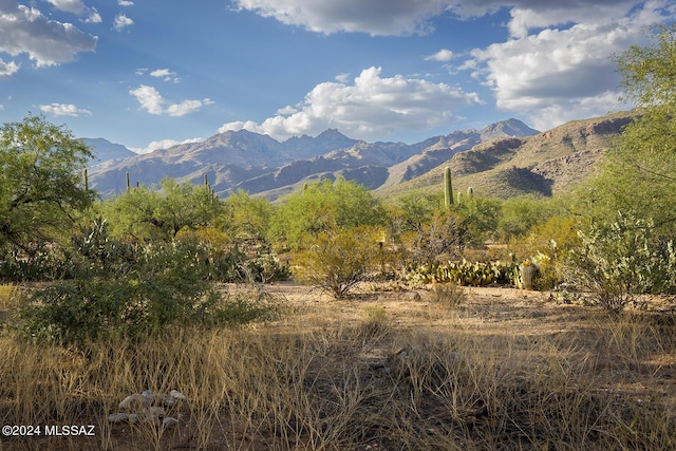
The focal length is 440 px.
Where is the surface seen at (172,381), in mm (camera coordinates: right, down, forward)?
(-1727, 1634, 4594)

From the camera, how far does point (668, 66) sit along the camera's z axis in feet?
28.6

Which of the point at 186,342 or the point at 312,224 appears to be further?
the point at 312,224

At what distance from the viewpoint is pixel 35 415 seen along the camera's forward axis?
3893 millimetres

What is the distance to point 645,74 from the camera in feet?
29.7

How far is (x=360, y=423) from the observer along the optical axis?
3.93 meters

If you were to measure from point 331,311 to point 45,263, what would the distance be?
1070cm

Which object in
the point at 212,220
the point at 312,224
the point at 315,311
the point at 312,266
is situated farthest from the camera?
the point at 212,220

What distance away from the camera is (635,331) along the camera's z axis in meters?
6.43

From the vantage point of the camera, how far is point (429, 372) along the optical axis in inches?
189

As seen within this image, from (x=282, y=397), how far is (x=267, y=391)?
0.24 meters

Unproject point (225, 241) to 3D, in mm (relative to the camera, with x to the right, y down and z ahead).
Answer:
(-5621, 792, 21969)

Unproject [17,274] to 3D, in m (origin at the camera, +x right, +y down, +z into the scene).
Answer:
(-10.26, 1.56, 14.07)

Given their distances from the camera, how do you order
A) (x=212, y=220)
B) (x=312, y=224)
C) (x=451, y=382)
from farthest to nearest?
(x=212, y=220) > (x=312, y=224) > (x=451, y=382)

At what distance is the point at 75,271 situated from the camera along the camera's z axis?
19.2 ft

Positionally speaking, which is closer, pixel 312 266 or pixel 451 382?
pixel 451 382

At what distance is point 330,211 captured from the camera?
13.7 m

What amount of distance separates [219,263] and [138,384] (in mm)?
4024

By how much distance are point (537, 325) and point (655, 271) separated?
213 centimetres

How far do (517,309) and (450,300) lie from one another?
1362 millimetres

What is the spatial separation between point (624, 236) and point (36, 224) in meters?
16.2

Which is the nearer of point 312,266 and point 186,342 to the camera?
point 186,342

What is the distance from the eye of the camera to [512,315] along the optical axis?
8617 millimetres
